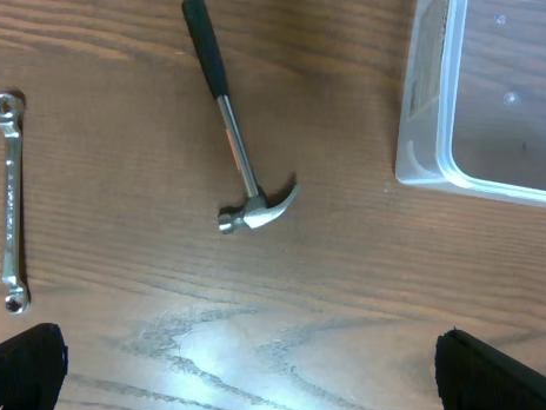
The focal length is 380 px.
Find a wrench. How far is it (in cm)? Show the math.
Location: (7, 104)
Edge pixels: (7, 93), (13, 313)
Apparent size = sqrt((13 - 7)^2 + (313 - 93)^2) = 220 px
Physical size ≈ 16.8 cm
Distance from the camera = focal length * physical size / apparent size = 380 * 16.8 / 220 = 29.0 cm
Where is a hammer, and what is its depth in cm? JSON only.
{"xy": [255, 213], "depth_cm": 28.4}
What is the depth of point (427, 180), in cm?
23.8
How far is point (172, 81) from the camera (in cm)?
29.9
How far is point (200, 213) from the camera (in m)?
0.296
